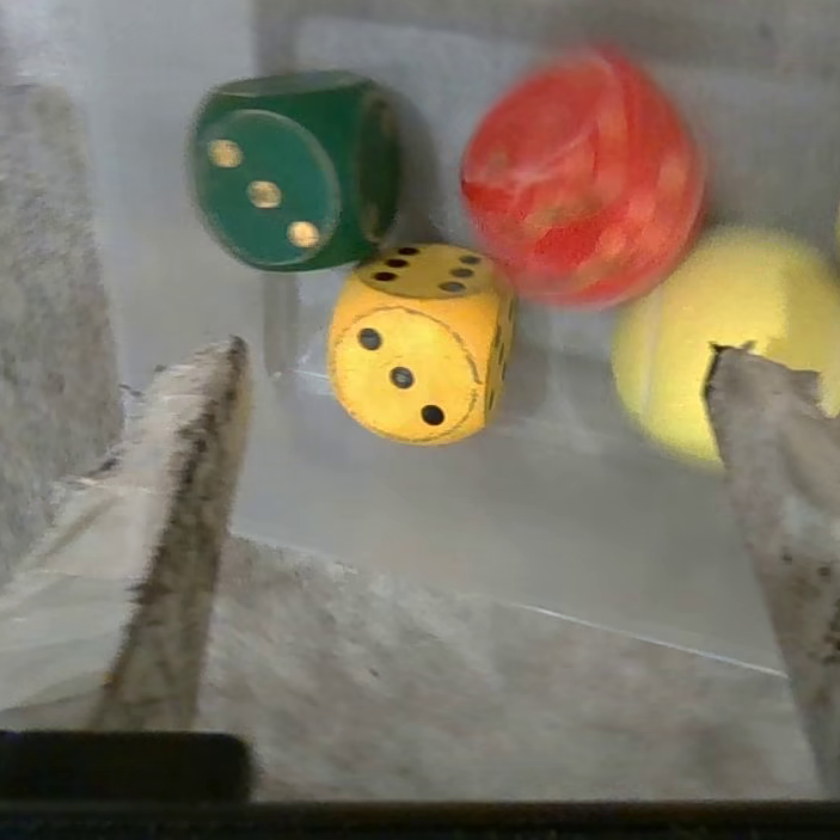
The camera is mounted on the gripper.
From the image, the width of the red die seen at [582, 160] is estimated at 5.1cm.
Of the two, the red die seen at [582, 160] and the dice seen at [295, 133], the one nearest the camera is the red die.
